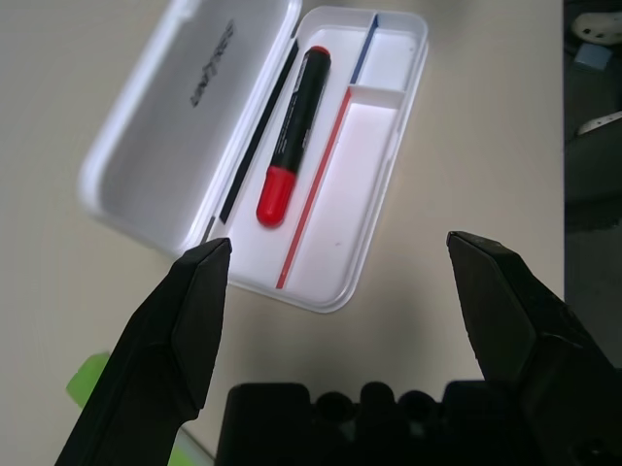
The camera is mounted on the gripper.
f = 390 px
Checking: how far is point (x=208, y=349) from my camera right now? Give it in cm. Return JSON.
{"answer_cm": 10}

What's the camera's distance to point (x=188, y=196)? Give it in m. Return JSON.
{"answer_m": 0.20}

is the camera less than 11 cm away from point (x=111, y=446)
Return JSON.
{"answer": true}

